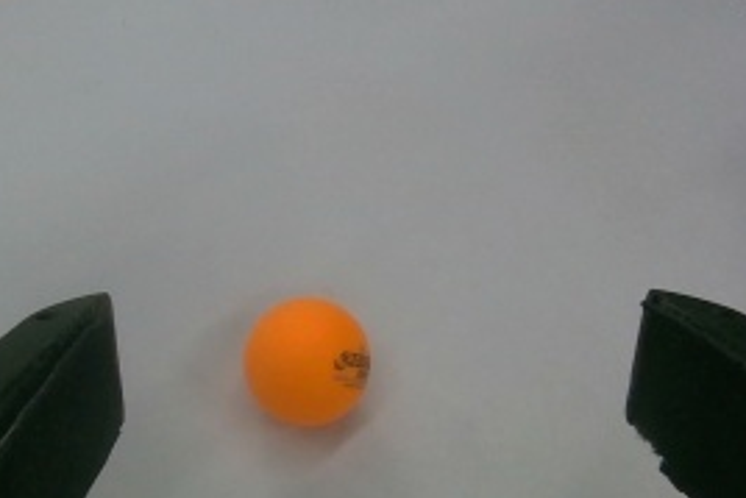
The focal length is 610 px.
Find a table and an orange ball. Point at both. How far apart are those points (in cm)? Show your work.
Table: pixel (505, 129), depth ≈ 30.5 cm
Orange ball: pixel (307, 363), depth ≈ 17.4 cm
Offset across the image ≈ 14.1 cm
Depth offset = 30.5 - 17.4 = 13.1 cm
Distance = sqrt(offset across the image^2 + depth offset^2) = sqrt(14.1^2 + 13.1^2) = 19.2 cm
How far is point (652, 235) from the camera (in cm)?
27.9
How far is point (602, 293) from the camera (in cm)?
25.4
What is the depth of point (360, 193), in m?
0.264
